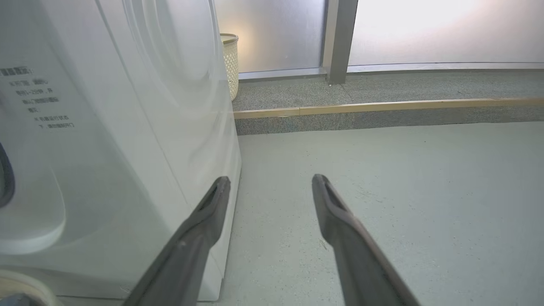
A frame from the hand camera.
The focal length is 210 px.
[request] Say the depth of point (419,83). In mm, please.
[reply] approx. 1015 millimeters
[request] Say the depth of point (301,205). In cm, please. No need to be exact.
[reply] approx. 64 centimeters
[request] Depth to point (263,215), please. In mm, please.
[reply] approx. 611 millimeters
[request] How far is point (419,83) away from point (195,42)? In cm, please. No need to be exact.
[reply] approx. 110 centimeters
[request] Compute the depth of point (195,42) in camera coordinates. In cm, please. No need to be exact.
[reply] approx. 34 centimeters
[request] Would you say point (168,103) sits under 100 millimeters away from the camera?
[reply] no
